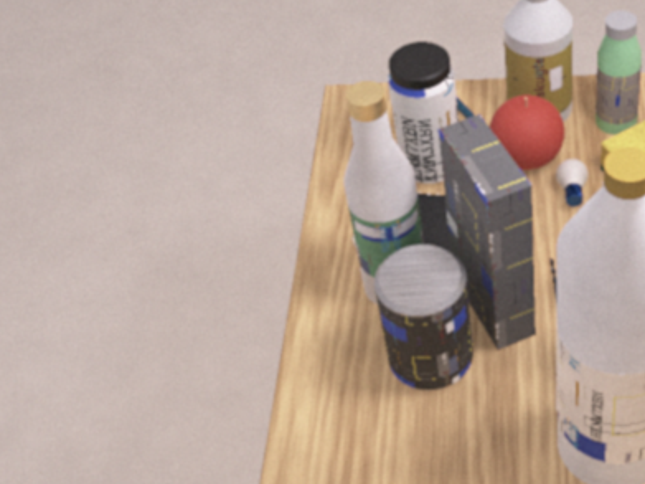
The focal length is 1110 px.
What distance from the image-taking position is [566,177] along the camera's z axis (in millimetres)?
1053

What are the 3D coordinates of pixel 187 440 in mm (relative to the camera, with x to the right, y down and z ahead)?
(-204, 300, 1733)

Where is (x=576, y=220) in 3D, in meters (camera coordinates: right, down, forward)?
(0.164, -0.014, 0.707)

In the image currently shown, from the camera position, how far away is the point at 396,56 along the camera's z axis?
3.389ft

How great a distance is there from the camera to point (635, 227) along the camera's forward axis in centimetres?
66.9

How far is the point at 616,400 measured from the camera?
0.767 meters

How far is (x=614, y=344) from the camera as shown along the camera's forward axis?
0.721 metres

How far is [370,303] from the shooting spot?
102.0 centimetres

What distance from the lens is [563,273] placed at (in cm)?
71.3

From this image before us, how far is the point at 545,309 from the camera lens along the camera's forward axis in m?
0.983

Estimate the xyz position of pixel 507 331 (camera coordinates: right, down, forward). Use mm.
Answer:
(158, 76, 946)

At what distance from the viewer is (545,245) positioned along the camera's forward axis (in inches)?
40.66
